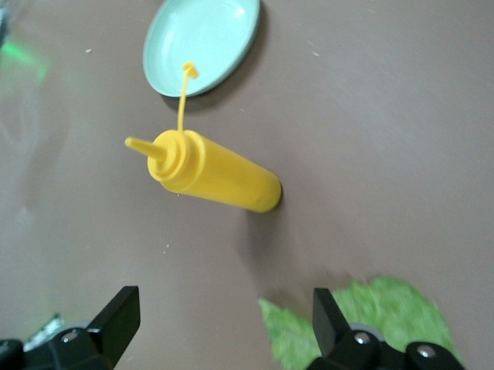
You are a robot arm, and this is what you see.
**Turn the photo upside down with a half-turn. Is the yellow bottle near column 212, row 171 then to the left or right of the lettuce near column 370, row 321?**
right

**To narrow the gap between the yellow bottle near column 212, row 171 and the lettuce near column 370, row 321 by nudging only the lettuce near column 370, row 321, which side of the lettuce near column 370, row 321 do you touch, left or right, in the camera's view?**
right

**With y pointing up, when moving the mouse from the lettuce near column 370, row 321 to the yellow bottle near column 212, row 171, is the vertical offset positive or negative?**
positive

